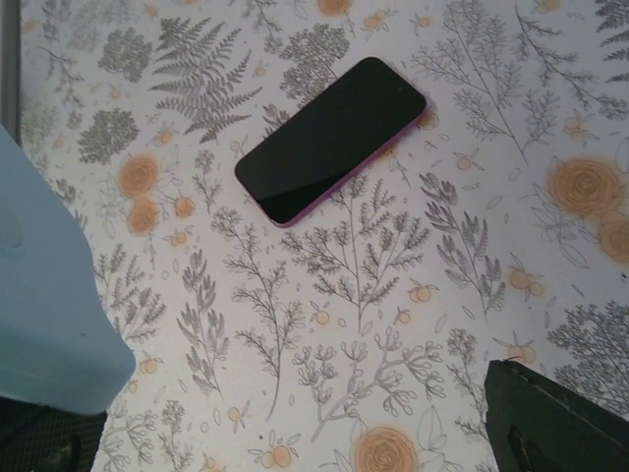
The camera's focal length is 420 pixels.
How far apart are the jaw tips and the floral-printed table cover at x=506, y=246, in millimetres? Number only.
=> 233
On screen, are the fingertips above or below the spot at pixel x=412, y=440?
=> Above.
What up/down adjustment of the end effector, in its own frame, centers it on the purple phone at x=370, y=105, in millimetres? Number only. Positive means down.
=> -26
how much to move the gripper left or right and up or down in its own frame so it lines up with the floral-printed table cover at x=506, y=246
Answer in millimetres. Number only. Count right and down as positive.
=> 137, 52
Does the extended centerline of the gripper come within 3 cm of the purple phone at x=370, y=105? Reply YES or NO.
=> NO.
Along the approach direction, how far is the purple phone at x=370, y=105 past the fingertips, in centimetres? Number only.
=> 26.5
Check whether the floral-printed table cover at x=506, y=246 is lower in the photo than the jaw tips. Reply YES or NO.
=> NO.
